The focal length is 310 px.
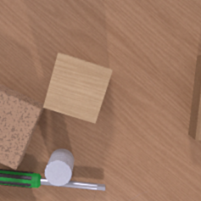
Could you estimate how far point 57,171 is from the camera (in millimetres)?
306

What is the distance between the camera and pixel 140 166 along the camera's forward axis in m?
0.354

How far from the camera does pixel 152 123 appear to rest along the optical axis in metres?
0.348

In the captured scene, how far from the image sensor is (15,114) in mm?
310
